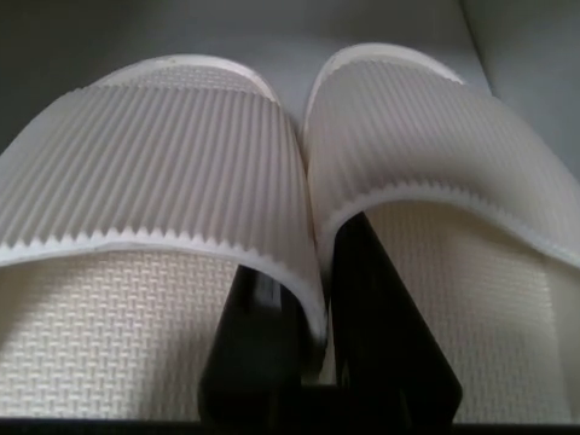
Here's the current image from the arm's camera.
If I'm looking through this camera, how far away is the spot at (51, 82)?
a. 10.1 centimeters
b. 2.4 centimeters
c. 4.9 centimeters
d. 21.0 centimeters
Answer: d.
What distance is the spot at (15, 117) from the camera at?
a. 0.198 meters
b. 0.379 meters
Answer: a.
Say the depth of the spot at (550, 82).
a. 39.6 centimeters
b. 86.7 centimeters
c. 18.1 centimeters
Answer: c.
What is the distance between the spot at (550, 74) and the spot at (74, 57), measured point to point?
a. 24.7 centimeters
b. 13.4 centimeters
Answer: a.
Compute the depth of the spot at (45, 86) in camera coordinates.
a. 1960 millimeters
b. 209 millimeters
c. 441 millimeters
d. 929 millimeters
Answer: b.
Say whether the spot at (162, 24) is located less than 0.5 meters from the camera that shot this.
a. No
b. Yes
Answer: b.
